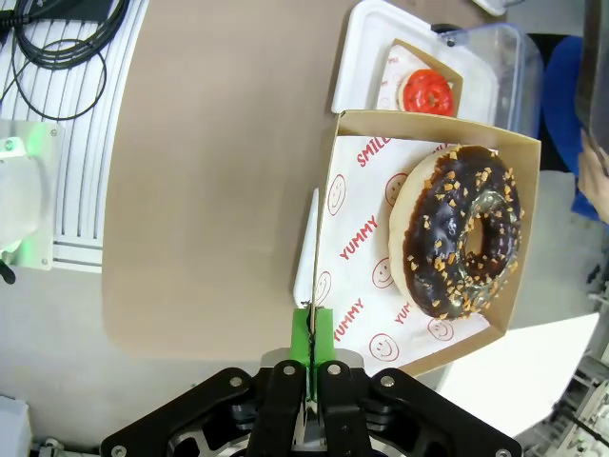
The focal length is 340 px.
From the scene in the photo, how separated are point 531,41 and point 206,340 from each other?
0.600 metres

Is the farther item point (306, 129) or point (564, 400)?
point (564, 400)

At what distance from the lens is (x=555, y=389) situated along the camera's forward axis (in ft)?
3.926

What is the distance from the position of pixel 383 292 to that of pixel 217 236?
0.297 m

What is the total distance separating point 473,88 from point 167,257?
54.0 cm

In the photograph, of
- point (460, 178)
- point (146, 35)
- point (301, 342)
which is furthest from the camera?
point (146, 35)

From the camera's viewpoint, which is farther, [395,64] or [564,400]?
[564,400]

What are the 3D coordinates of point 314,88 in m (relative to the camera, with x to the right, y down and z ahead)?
(0.012, -0.191, 0.417)

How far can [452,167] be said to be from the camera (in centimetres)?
14.7

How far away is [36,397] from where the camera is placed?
1.002 m

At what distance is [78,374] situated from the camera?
1.065m

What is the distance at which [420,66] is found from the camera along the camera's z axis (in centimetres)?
44.6

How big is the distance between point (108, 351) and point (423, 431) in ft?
4.361

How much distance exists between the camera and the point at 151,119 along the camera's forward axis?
35.8 centimetres

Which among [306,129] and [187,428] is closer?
[187,428]

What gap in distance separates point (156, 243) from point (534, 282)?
107.36 inches

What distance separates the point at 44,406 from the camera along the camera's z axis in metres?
1.026

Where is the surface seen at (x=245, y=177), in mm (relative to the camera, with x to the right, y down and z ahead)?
(-75, -73, 419)

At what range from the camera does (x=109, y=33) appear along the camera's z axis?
405 millimetres

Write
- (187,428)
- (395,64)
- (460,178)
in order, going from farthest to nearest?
(395,64) > (460,178) > (187,428)

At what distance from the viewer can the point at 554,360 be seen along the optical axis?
1.047 metres

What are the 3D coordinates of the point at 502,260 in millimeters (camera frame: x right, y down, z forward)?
(106, 13, 164)

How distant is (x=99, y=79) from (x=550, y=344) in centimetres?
145.6
